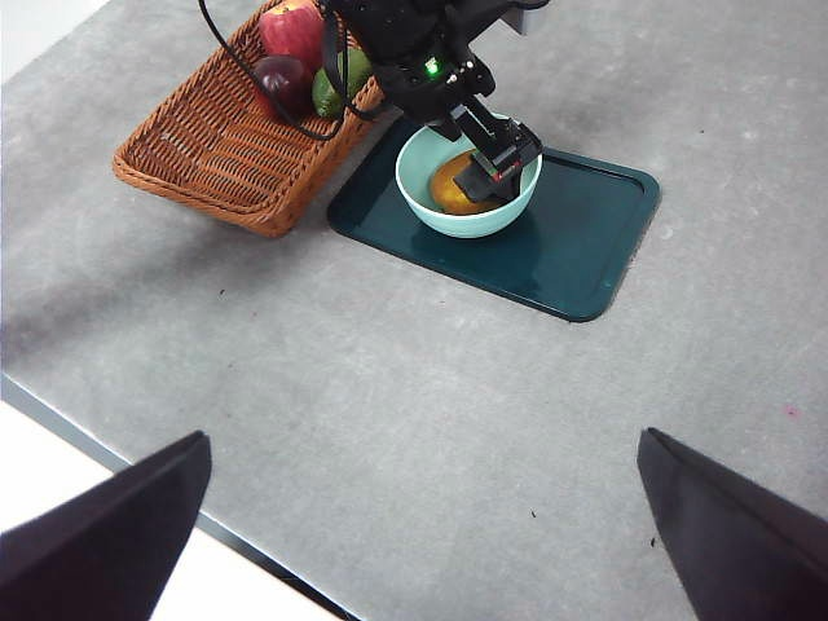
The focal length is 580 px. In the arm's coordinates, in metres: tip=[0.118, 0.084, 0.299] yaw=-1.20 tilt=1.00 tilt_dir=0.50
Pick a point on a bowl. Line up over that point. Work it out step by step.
Bowl: at (421, 194)
Going straight down, the gripper lands: below the picture
Offset right in the picture: about -0.048 m
Offset up in the picture: about 0.316 m
Picture right, in the arm's axes = (cos(yaw), sin(yaw)) = (cos(-1.20), sin(-1.20)) = (0.362, -0.932)
Picture up, in the arm's axes = (-sin(yaw), cos(yaw)) = (0.932, 0.362)
Move = offset right * picture right + offset up * picture up = -0.048 * (0.362, -0.932) + 0.316 * (0.932, 0.362) = (0.277, 0.159) m
Goal = tip + move = (0.118, 0.084) + (0.277, 0.159) = (0.395, 0.243) m
Distance to move = sqrt(0.277^2 + 0.159^2) = 0.319 m
Lined up before the move (within 0.02 m)? 0.319 >= 0.02, so no
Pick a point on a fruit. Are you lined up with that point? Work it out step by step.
Fruit: at (452, 192)
Going straight down, the gripper lands: below the picture
Offset right in the picture: about -0.021 m
Offset up in the picture: about 0.308 m
Picture right, in the arm's axes = (cos(yaw), sin(yaw)) = (cos(-1.20), sin(-1.20)) = (0.362, -0.932)
Picture up, in the arm's axes = (-sin(yaw), cos(yaw)) = (0.932, 0.362)
Move = offset right * picture right + offset up * picture up = -0.021 * (0.362, -0.932) + 0.308 * (0.932, 0.362) = (0.279, 0.131) m
Goal = tip + move = (0.118, 0.084) + (0.279, 0.131) = (0.397, 0.215) m
Distance to move = sqrt(0.279^2 + 0.131^2) = 0.308 m
Lined up (within 0.02 m)? 0.308 >= 0.02, so no
